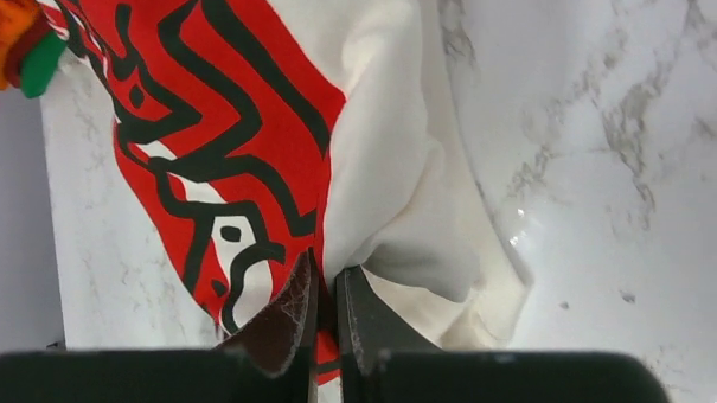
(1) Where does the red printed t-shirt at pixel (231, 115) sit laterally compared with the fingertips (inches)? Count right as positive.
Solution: -1.4
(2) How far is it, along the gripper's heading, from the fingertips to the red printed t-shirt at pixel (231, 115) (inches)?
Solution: 2.0
